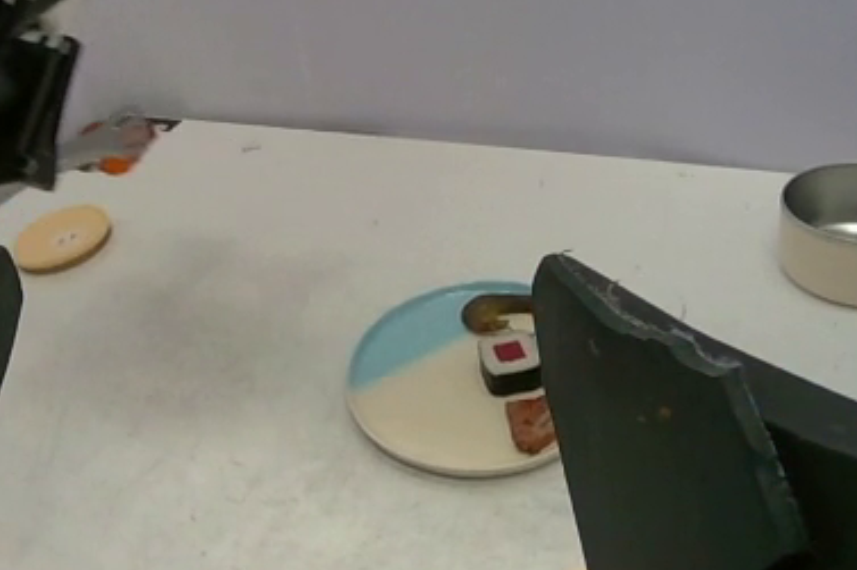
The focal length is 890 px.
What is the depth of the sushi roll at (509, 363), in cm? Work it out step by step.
Actual size ≈ 4.6 cm
Opposite edges: (505, 332), (514, 393)
Size in the image = √((514 - 505)² + (393 - 332)²) = 62 px
Depth = focal length × actual size / size in the image = 890 × 4.6 / 62 = 66.0 cm
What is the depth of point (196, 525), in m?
0.632
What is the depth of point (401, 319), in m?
0.766
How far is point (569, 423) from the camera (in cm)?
13.0
